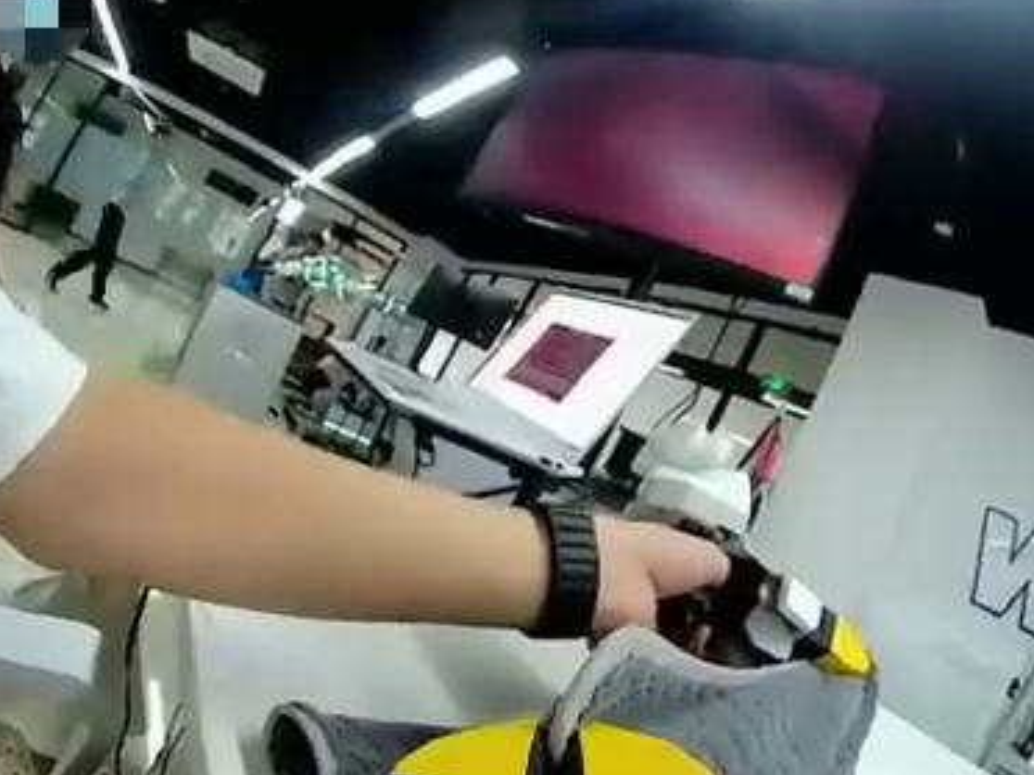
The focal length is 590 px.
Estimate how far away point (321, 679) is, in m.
0.25
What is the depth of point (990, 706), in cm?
88.2
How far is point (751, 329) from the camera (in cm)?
406.7
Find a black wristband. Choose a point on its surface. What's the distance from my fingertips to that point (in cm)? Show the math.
Where the fingertips would meet: pixel (587, 693), depth ≈ 12.8 cm
Black wristband: pixel (571, 570), depth ≈ 25.8 cm
Forward = object depth − fingertip depth = 25.8 − 12.8 = 13.0 cm
Right of the fingertips ≈ 0.3 cm
Down from the fingertips ≈ -0.3 cm
Straight-line distance = √(forward² + right² + down²) = √(13.0² + 0.3² + (-0.3)²) = 13.0 cm
